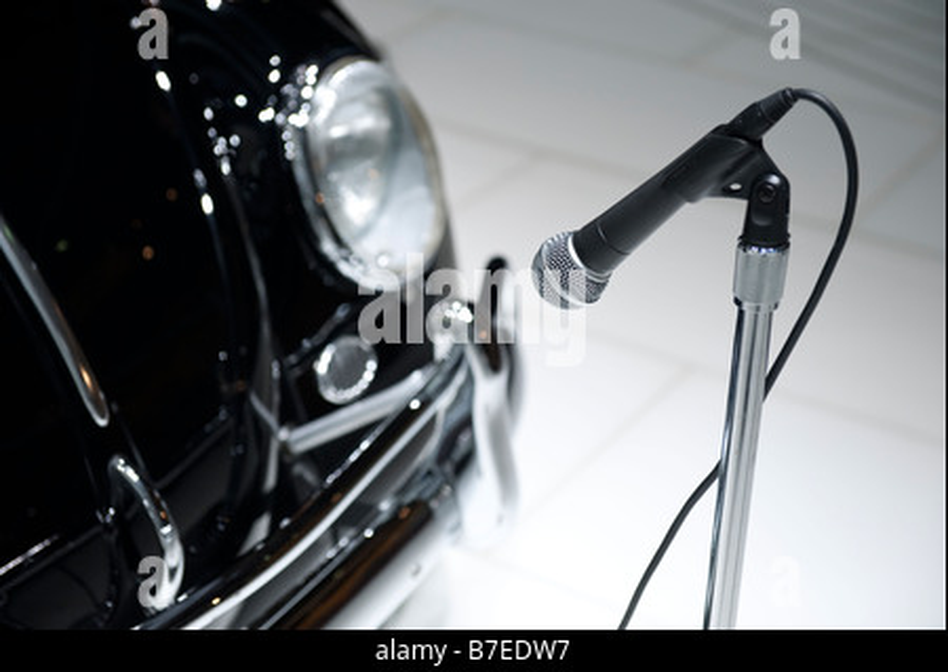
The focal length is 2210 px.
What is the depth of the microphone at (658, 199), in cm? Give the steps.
Edges: (532, 273), (797, 100)
True size across the line of sight ~ 15.6 cm
Size in pixels = sqrt((797 - 532)**2 + (273 - 100)**2) = 316 px
Distance from the camera = focal length * true size / size in pixels = 2210 * 15.6 / 316 = 109.1 cm
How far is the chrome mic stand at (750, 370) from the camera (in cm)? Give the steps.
Edges: (770, 172), (727, 629)
True size across the line of sight ~ 23.3 cm
Size in pixels = sqrt((770 - 727)**2 + (629 - 172)**2) = 459 px
Distance from the camera = focal length * true size / size in pixels = 2210 * 23.3 / 459 = 112.2 cm
